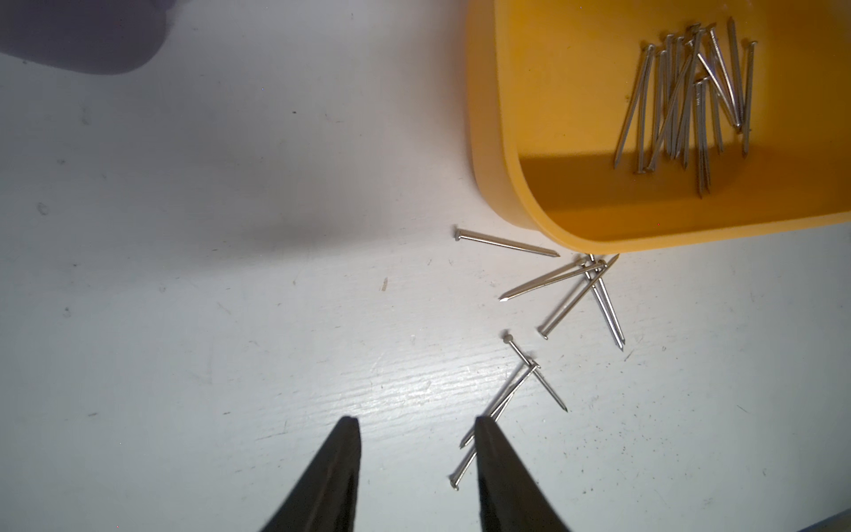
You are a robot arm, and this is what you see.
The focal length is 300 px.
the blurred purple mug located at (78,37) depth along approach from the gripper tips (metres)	0.062
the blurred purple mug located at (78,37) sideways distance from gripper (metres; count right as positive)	-0.118
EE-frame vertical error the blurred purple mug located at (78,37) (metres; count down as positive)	-0.106
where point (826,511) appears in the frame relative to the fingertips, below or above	below
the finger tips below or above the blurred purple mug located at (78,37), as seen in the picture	below
